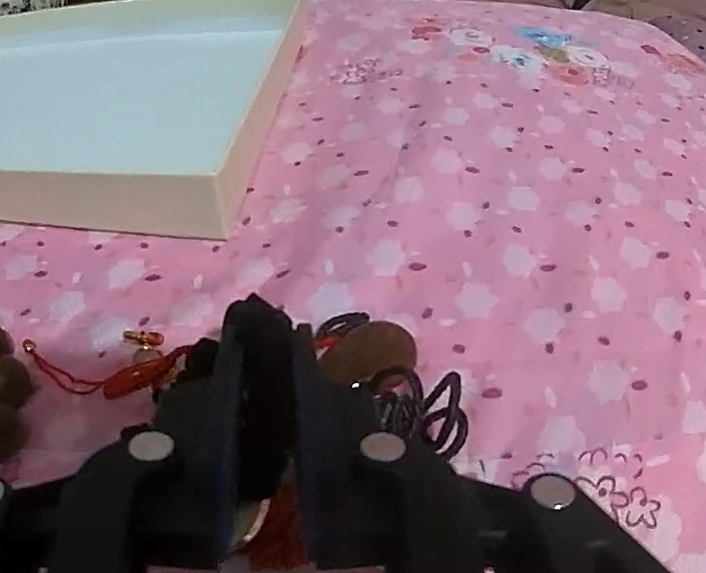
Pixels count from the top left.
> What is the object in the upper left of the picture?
It is a shallow, cream-coloured open box or tray with a pale inside.
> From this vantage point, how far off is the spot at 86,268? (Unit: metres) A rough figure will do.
0.21m.
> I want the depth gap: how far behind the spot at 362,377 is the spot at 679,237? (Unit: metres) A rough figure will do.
0.04m.
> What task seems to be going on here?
The gripper seems to be reaching for small corded trinkets, perhaps to put them in the box.
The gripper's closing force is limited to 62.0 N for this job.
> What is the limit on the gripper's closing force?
62.0 N
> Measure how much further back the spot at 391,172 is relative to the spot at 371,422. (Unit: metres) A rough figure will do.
0.15m.
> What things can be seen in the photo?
A pale open box, patterned cloth, corded trinkets, a brown rounded object, and a black gripper
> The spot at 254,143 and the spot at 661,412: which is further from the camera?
The spot at 254,143.
